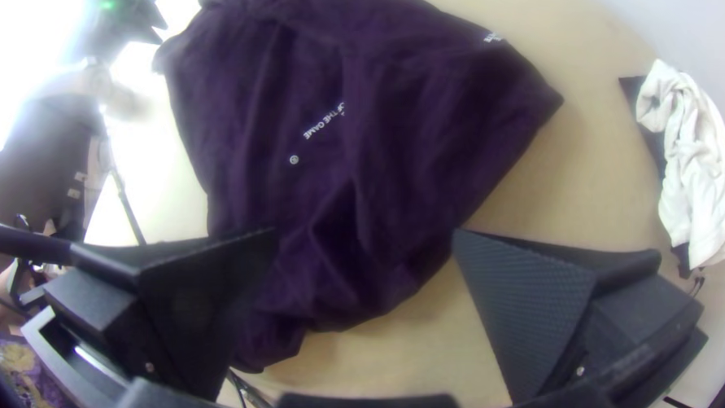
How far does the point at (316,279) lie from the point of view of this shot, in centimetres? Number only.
23.2
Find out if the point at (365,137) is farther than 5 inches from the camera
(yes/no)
yes
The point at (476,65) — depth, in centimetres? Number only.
21.9
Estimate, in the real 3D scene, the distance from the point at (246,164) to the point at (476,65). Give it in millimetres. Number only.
259
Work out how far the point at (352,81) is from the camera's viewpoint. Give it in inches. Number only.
10.0
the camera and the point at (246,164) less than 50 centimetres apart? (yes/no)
yes
